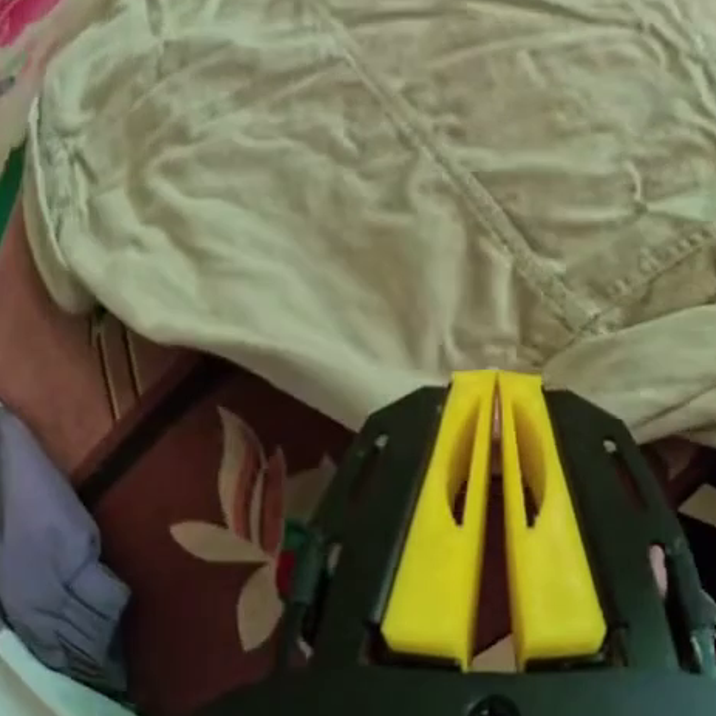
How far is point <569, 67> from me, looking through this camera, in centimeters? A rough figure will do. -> About 21 centimeters
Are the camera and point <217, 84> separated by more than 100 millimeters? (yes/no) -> Yes
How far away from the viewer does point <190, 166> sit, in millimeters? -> About 260 millimeters
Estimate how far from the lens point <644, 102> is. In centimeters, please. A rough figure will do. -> About 20 centimeters
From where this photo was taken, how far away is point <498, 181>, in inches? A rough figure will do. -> About 9 inches
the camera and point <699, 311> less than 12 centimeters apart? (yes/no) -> No
